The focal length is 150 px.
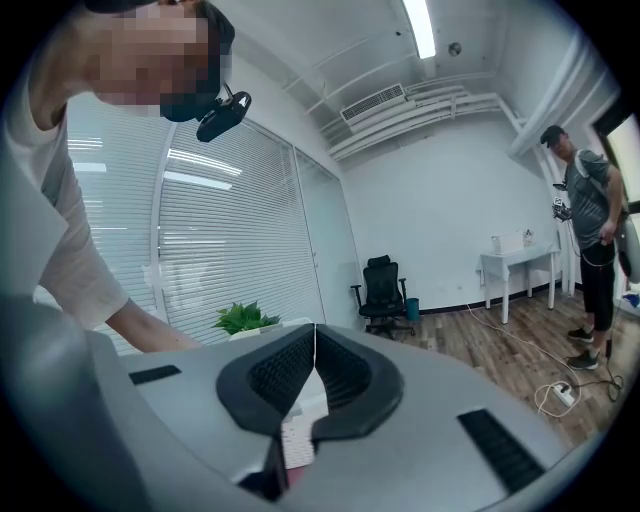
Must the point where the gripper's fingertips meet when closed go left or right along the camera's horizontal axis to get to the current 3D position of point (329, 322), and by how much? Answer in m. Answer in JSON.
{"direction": "right", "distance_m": 0.093}

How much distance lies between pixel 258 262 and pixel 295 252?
1.144 feet

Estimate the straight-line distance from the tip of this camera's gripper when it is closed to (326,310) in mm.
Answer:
1318

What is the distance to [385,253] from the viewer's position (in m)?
2.226

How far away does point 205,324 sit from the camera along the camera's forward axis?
22.17 inches

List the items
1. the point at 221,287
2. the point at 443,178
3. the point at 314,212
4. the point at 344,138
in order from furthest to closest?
the point at 344,138 → the point at 443,178 → the point at 314,212 → the point at 221,287

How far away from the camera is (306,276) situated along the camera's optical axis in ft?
4.006

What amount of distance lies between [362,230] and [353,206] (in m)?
0.451

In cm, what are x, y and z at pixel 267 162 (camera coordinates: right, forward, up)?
(-43.6, 110.2, 75.4)

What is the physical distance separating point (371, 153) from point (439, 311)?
2.781 meters

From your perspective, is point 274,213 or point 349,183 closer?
point 274,213

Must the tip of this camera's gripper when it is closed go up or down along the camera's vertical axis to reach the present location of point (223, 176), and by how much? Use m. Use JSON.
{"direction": "up", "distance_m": 0.526}

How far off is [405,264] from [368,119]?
85.40 inches

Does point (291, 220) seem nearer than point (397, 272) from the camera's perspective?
Yes

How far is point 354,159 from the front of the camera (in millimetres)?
2457

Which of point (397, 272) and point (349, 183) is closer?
point (397, 272)

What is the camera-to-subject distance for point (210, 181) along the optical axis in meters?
0.701

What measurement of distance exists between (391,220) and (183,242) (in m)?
2.399

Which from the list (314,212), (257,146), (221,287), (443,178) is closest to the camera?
(221,287)

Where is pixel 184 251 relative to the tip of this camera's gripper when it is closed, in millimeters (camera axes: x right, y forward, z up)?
(-613, 448, 63)

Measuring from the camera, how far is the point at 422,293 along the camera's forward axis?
1.948m

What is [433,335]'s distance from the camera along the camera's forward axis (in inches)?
56.63

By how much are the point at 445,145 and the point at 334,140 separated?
6.012 ft

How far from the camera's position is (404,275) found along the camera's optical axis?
208.3 cm

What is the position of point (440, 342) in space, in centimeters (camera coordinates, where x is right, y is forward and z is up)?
(134.4, 128.1, -99.5)

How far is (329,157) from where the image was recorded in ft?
7.166

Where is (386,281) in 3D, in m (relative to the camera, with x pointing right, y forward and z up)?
(0.920, 1.986, -0.387)
